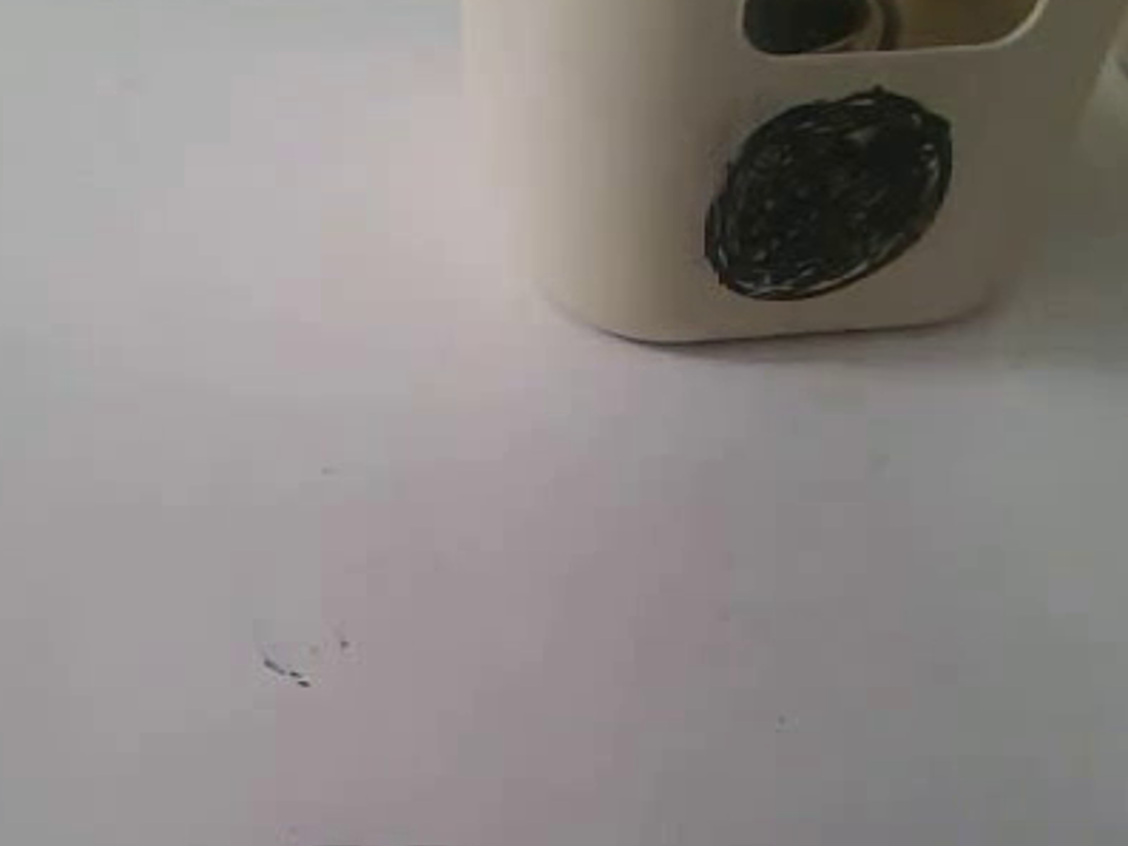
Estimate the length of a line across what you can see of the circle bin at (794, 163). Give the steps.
True size ≈ 17.5 cm
Edge pixels: (487, 150), (1064, 150)
Size in pixels = 1064 - 487 = 577 px
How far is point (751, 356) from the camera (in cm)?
43.3
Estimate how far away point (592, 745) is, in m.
0.316
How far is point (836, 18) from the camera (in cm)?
42.6
